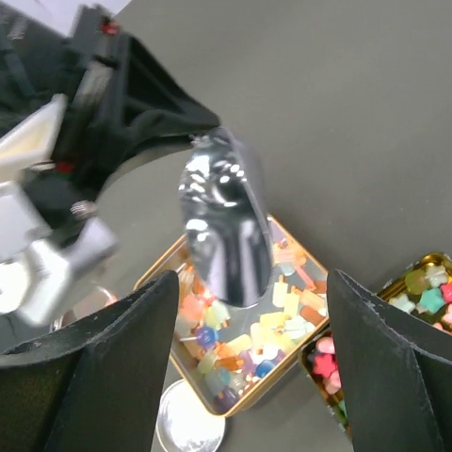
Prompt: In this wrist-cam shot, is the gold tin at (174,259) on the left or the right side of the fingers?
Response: left

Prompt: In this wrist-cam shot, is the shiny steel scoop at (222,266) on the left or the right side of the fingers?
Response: left

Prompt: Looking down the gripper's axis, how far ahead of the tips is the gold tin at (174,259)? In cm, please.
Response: 18.5

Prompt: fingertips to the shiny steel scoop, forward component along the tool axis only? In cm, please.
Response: 2.3

